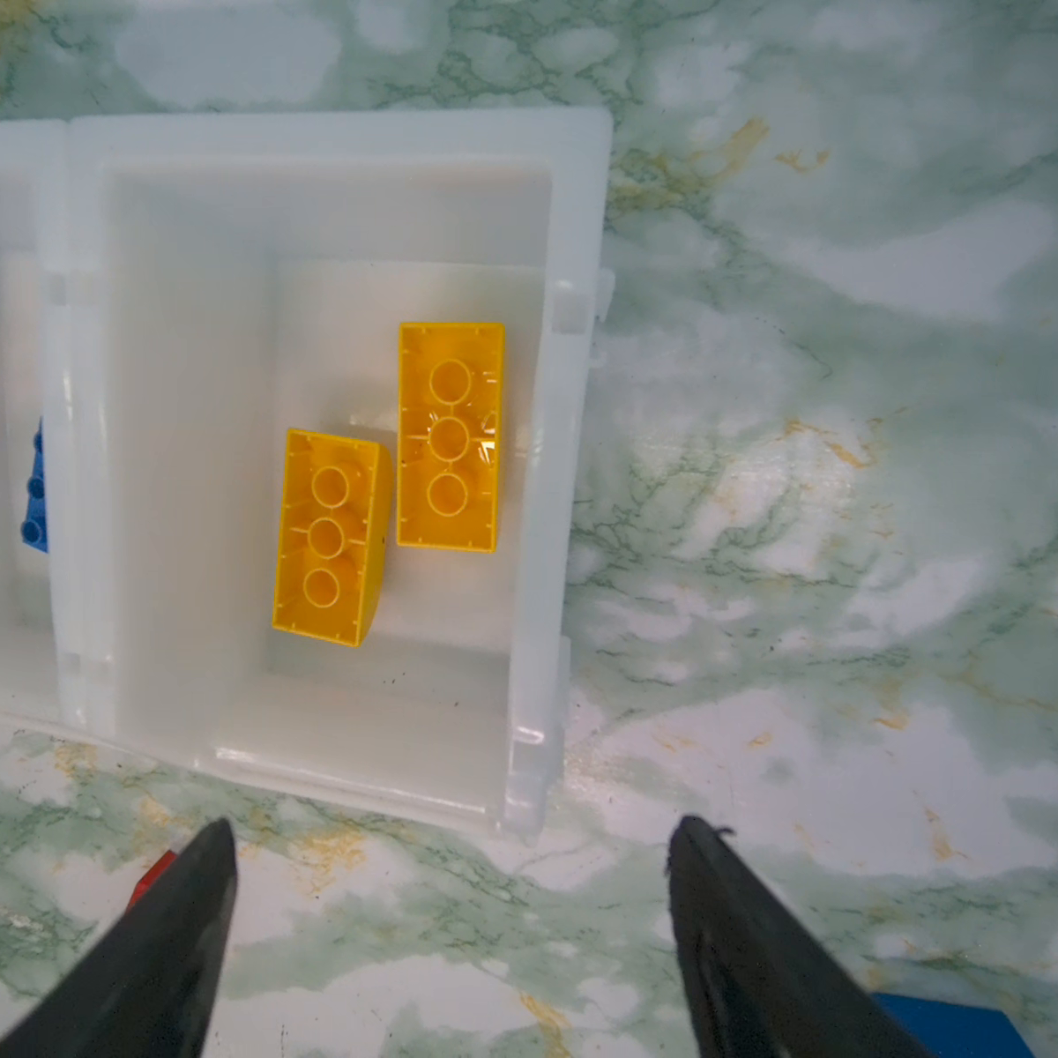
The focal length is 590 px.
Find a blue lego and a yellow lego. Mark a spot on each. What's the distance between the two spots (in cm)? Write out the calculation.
Blue lego: pixel (976, 1023), depth ≈ 18.6 cm
Yellow lego: pixel (335, 504), depth ≈ 19.1 cm
Difference across the image ≈ 25.4 cm
Depth difference = 19.1 - 18.6 = 0.5 cm
Total distance = √(difference across the image² + depth difference²) = √(25.4² + 0.5²) = 25.4 cm
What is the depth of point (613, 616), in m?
0.201
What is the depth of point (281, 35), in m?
0.197
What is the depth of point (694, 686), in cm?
19.9
